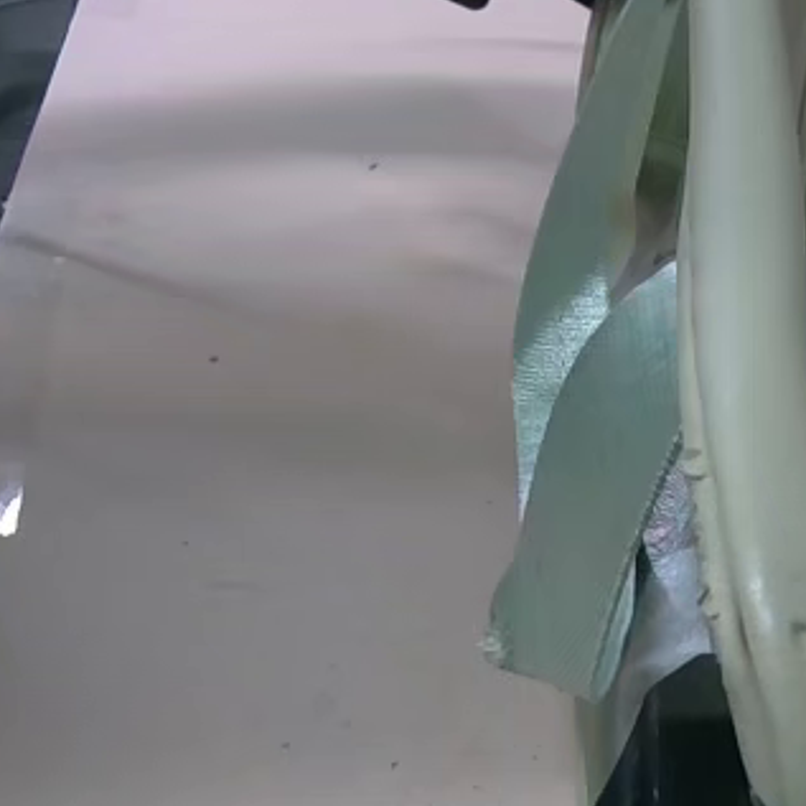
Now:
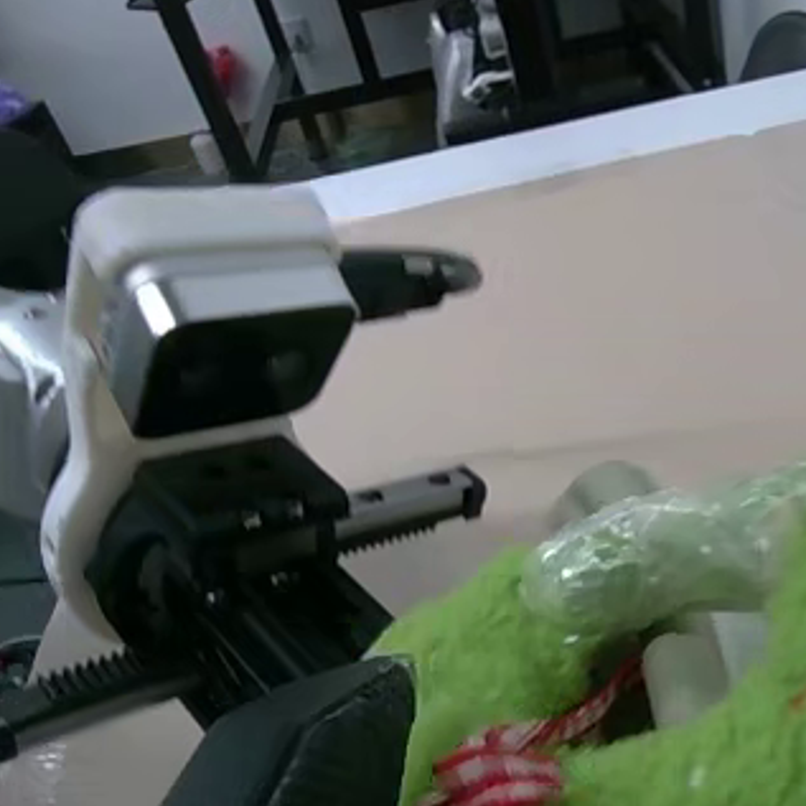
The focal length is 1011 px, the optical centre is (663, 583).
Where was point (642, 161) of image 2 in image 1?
out of view
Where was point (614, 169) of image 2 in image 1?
out of view
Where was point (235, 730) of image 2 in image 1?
on the gripper
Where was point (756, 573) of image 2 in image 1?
out of view
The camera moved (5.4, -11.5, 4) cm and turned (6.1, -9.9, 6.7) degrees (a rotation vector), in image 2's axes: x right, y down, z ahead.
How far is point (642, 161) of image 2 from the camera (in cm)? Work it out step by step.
Same point in image 1: out of view, so can't triangulate
Estimated depth ≈ 66.7 cm
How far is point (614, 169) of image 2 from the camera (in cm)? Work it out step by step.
Same point in image 1: out of view, so can't triangulate
Estimated depth ≈ 66.3 cm
